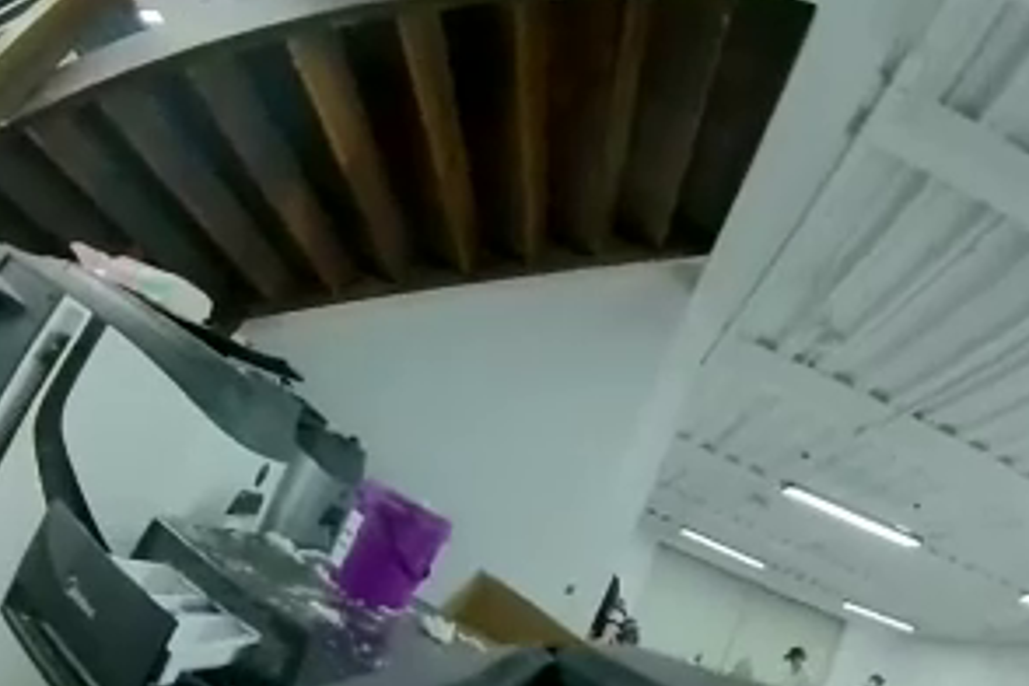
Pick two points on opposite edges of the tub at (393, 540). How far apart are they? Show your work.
Physical size ~ 13.5 cm
Opposite edges: (346, 536), (427, 577)
Size in pixels = sqrt((427 - 346)**2 + (577 - 536)**2) = 91 px
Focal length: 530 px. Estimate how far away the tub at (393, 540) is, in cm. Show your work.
Distance from the camera = focal length * physical size / size in pixels = 530 * 13.5 / 91 = 78.6 cm
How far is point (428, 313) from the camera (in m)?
2.161
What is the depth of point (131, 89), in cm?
109.8
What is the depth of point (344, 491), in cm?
163.1
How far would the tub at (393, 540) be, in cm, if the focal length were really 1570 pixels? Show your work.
Distance from the camera = focal length * physical size / size in pixels = 1570 * 13.5 / 91 = 232.9 cm
